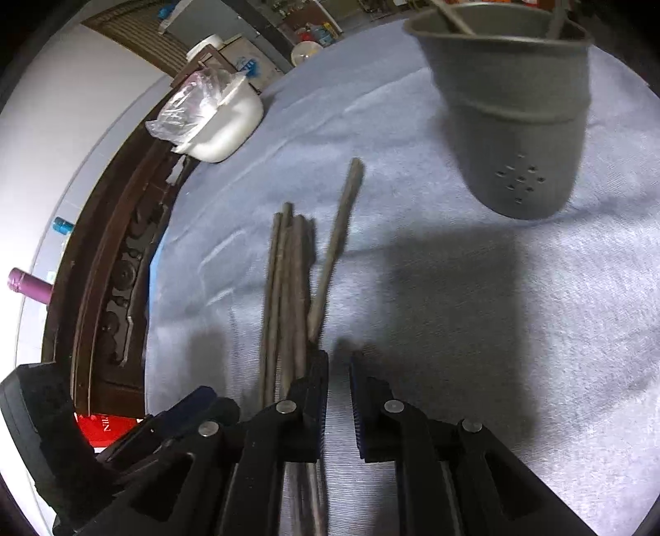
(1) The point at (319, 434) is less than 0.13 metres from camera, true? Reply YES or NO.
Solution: YES
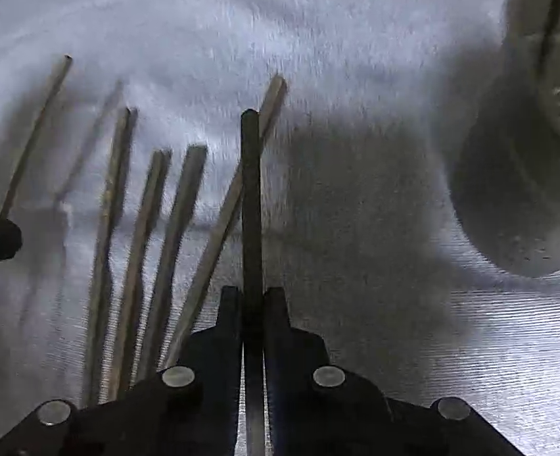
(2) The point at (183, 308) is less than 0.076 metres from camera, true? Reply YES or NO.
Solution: NO
